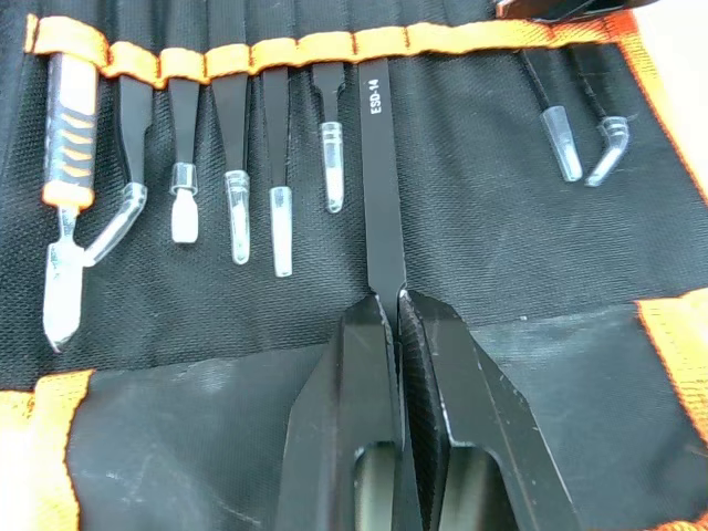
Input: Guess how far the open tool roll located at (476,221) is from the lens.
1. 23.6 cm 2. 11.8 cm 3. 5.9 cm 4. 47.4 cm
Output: 2.
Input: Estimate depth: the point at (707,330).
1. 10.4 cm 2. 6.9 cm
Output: 1.
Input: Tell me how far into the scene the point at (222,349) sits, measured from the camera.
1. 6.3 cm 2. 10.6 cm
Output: 2.
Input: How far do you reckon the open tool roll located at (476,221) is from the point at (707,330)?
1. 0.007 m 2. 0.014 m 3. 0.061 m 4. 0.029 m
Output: 3.
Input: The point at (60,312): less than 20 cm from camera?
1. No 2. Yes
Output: 2.
